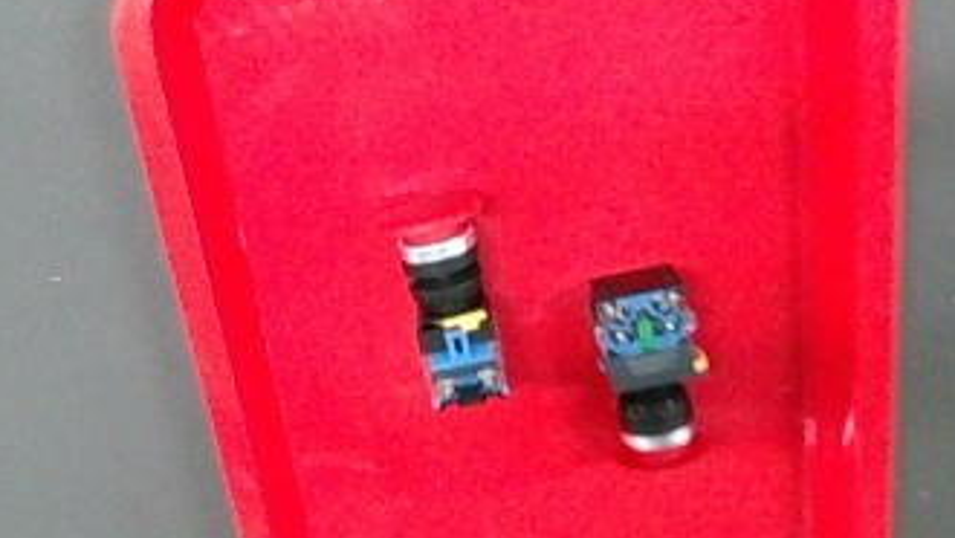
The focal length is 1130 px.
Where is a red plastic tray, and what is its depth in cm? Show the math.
Position in the image: (612, 47)
Edge pixels: (196, 348), (897, 211)
Apparent size = sqrt((897 - 196)^2 + (348 - 211)^2) = 714 px
Physical size ≈ 26.4 cm
Depth = focal length * physical size / apparent size = 1130 * 26.4 / 714 = 41.8 cm
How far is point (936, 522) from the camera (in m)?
0.483
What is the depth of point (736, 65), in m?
0.405
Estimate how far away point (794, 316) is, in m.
0.445
